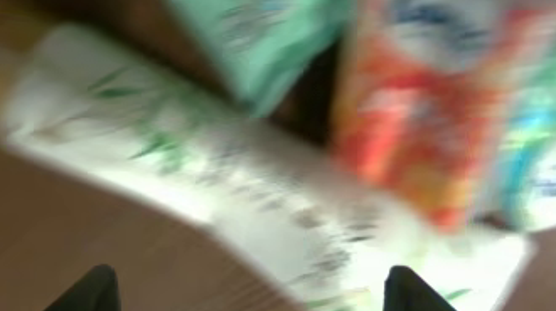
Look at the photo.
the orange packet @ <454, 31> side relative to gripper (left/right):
right
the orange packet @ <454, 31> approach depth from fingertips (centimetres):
6.6
